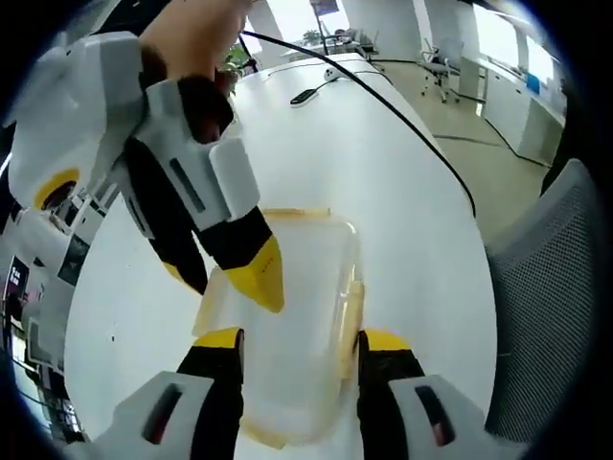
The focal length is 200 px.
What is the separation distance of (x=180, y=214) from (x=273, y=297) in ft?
0.277

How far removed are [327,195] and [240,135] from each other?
33.8 cm

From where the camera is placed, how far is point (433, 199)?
222mm

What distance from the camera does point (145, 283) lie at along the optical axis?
0.904ft

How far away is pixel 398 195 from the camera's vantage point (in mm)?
238

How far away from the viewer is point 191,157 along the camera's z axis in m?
0.063

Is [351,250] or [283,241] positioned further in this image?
[283,241]

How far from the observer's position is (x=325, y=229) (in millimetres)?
240

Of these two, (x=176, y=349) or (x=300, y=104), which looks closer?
(x=176, y=349)

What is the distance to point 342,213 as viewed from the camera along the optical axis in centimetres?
24.6

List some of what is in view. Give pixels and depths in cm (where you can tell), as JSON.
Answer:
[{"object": "grey mesh chair", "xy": [546, 287]}, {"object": "clear plastic food container", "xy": [306, 287]}, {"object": "black cable", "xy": [383, 104]}, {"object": "white table", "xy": [402, 221], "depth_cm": 21.8}]

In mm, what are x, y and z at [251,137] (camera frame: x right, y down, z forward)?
(-124, -235, 429)

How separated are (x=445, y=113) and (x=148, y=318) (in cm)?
299.1

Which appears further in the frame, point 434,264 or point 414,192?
point 414,192

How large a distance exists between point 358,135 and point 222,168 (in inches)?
13.10

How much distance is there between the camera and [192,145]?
62 mm

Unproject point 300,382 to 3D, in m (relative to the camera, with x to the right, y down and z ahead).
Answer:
(-0.003, 0.137, 0.154)

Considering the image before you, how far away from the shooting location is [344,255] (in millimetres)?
216
